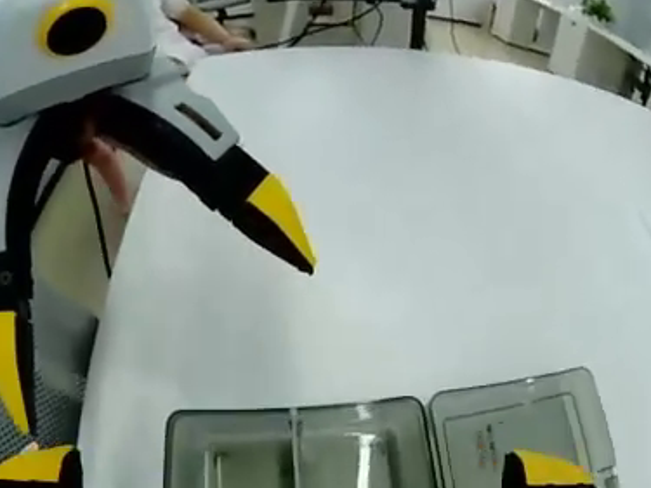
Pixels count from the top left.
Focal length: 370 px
Operator: Out of the spot at pixel [297, 112] and the spot at pixel [486, 336], which one is the farther away?
Robot: the spot at pixel [297, 112]
Operator: Report the depth difference of the spot at pixel [374, 160] with respect to the spot at pixel [549, 247]. In cm, please. Round it.
Robot: 7 centimeters
Operator: How far is the spot at pixel [410, 290] from where the picture was taken? In cm, please. Round it.
Robot: 24 centimeters
Operator: how far away is the spot at pixel [389, 261] from the camera in this shot
In cm, please. Round it.
Robot: 26 centimeters
Operator: How far is the spot at pixel [150, 367] from me, looking through this camera? In cm, please. Round it.
Robot: 20 centimeters
